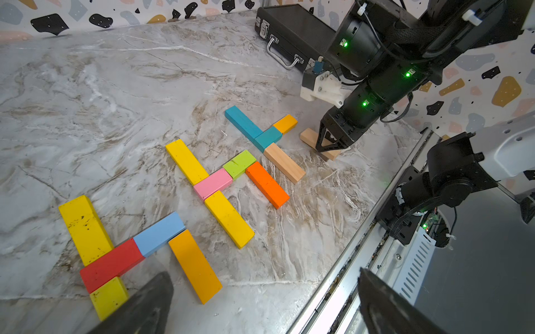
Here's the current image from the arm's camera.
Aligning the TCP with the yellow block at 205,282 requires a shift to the left.
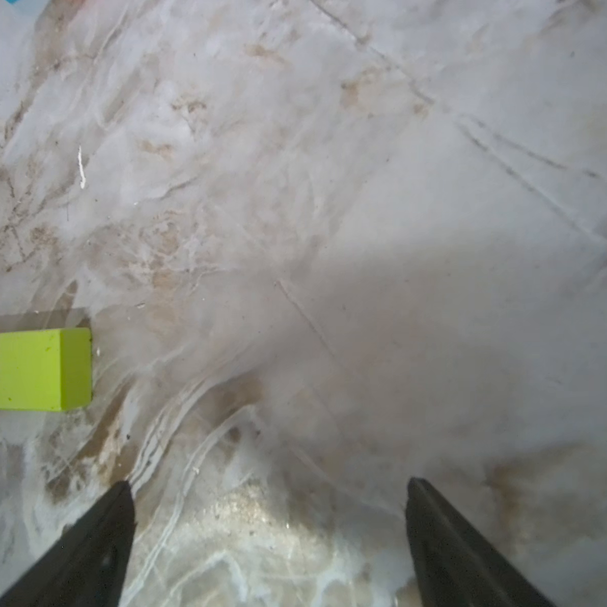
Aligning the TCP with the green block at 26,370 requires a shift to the left.
